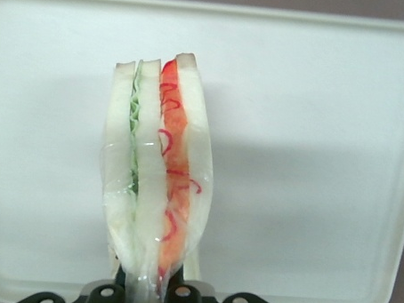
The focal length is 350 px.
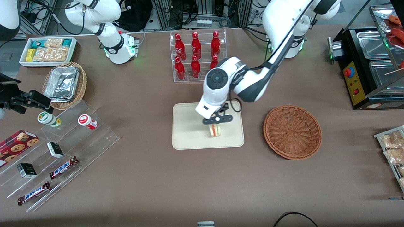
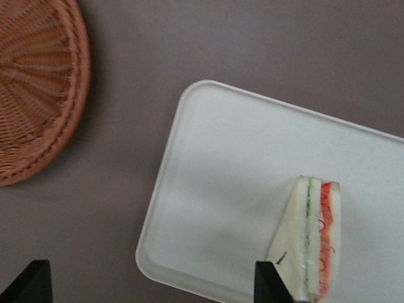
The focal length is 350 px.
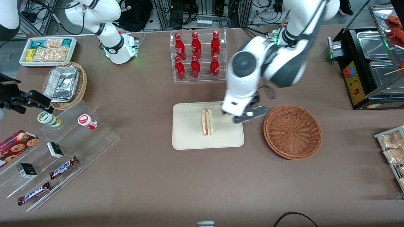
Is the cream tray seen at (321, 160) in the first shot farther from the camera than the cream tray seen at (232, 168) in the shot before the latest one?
no
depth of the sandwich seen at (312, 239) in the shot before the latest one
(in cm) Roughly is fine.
38
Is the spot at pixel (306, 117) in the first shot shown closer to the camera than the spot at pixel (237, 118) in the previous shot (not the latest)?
yes
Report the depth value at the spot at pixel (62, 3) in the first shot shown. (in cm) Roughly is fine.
26
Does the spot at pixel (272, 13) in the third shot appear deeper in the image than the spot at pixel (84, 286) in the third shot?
no
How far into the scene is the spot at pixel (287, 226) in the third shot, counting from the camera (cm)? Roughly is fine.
41
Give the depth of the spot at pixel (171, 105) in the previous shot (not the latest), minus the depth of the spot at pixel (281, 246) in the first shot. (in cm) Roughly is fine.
10
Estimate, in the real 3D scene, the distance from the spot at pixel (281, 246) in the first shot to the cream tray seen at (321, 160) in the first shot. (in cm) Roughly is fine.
9
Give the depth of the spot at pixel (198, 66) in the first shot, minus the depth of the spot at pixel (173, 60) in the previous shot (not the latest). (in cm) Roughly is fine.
-13
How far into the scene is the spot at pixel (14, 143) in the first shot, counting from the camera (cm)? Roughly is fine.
28
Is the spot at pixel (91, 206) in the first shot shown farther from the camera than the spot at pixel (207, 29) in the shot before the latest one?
no
